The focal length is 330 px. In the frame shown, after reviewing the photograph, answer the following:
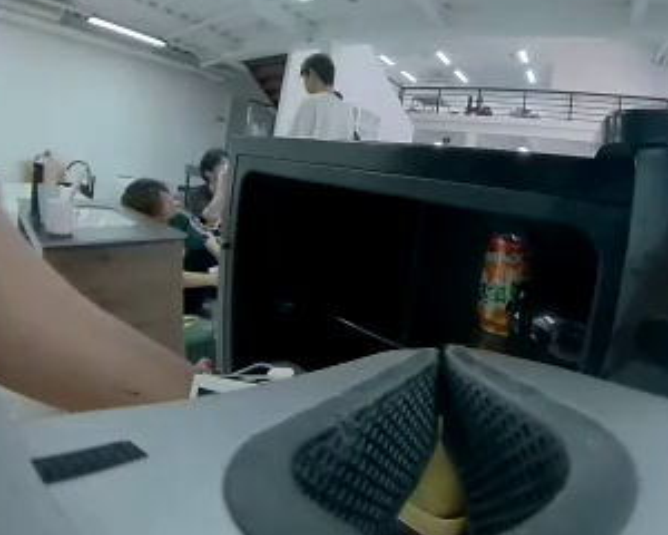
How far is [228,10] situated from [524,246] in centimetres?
492.2

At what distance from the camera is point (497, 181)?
0.539ft

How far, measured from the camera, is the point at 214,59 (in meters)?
4.868

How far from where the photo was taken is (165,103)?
5.142m

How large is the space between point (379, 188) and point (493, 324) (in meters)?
0.211

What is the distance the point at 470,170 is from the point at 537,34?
348.3 centimetres

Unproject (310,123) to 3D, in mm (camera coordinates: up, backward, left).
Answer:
(788, -1799, 160)

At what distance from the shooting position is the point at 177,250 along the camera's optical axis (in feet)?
4.806

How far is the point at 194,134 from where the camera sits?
219.49 inches

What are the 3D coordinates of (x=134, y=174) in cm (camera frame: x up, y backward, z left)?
(133.0, -533.4, 334.1)

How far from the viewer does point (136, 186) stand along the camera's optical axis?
6.206 feet

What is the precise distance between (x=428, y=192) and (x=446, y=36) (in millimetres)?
3718

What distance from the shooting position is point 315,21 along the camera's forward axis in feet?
12.055

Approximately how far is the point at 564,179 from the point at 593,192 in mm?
17

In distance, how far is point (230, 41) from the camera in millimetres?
4597

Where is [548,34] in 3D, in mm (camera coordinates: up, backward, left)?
(2171, -2188, -1948)

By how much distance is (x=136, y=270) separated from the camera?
1.349m
